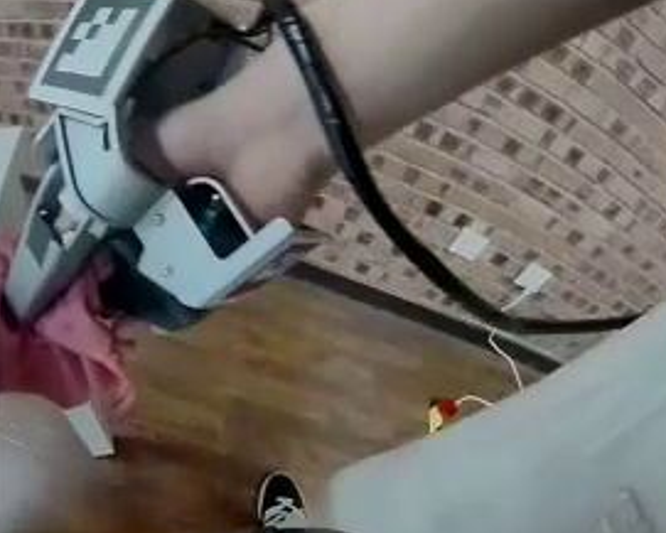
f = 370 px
By how much does the camera's distance to the point at 455,325 exceed its distance to the point at 283,345? Roughly is fine. Spell it out. twenty-five centimetres
I want to know how far the point at 60,332 is from the point at 401,214. Roughly is fine. Spell it out. one hundred three centimetres
I want to know how far the point at 283,345 is from the point at 227,97. Roughly is fine. Spell it out. one hundred three centimetres
Find the distance between the point at 87,133 and the camera. Roughly is fine. Spell it out. thirteen centimetres
Which is closest to the camera between the point at 401,214 and the point at 227,97? the point at 227,97
Does the point at 446,408 or the point at 60,332 sit farther from the camera? the point at 446,408
